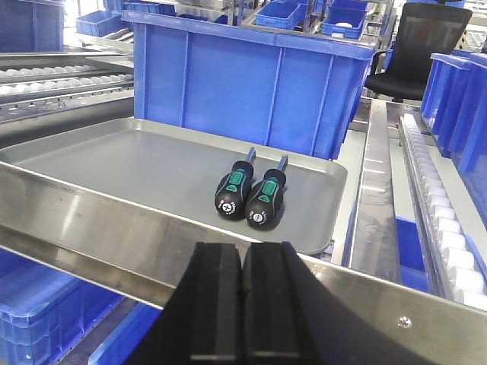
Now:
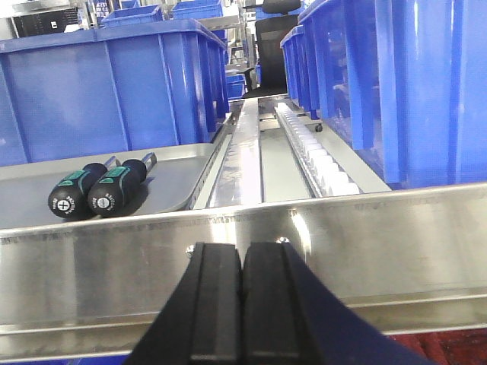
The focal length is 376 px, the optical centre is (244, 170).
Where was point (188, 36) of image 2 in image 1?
[358, 63]
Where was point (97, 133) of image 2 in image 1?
[245, 121]
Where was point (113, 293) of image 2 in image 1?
hidden
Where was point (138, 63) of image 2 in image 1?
[303, 73]
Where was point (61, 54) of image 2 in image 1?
[239, 46]
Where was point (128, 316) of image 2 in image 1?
hidden
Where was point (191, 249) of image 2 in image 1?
hidden
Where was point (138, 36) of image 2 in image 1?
[313, 50]
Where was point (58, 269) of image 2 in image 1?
hidden
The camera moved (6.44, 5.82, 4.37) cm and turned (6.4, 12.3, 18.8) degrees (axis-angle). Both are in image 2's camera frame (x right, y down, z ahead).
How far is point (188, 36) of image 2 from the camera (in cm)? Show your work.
In image 1: (358, 63)
Lens distortion: small
Without the rotation = (358, 63) rotated by (-6.4, -12.3, -18.8) degrees = (242, 93)
Disparity in y = 93 - 36 = 57 px
Pixels from centre = 93 - 170 = -77 px
Depth = (focal length * move down - pixels from centre * move ahead) / disparity = (376 * 5.82 - (-77) * 4.37) / 57 = (2188.32 - (-336.49)) / 57 = 2524.81 / 57 = 44.3 cm
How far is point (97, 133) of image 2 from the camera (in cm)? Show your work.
In image 1: (245, 121)
Lens distortion: small
Without the rotation = (245, 121) rotated by (-6.4, -12.3, -18.8) degrees = (155, 178)
Disparity in x = 155 - 97 = 58 px
Pixels from centre = 155 - 244 = -89 px
Depth = (focal length * move right - pixels from centre * move ahead) / disparity = (376 * 6.44 - (-89) * 4.37) / 58 = (2421.44 - (-388.93)) / 58 = 2810.37 / 58 = 48.5 cm
